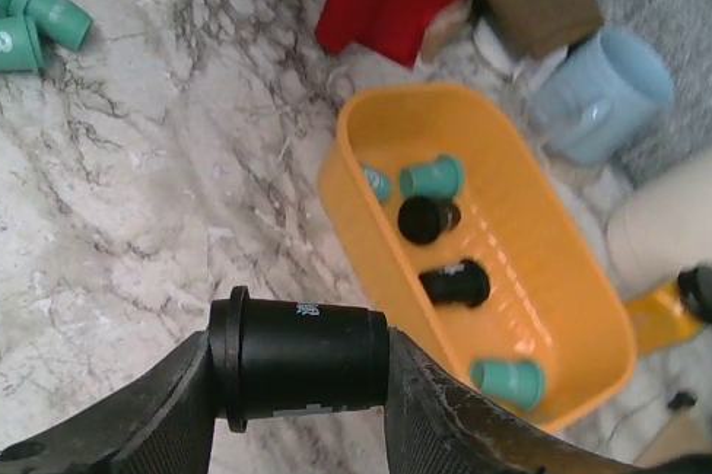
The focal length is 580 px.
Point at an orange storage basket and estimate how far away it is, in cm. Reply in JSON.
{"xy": [555, 312], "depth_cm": 43.0}
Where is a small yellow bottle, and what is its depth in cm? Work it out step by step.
Location: (671, 314)
Edge pixels: (668, 283), (693, 336)
Apparent span = √((693 - 668)² + (336 - 283)²) = 59 px
Actual span ≈ 3.9 cm
Distance = focal length · actual span / apparent span = 580 · 3.9 / 59 = 38.3 cm
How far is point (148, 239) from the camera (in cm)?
34.5
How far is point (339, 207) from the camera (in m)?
0.380
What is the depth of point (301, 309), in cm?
14.1
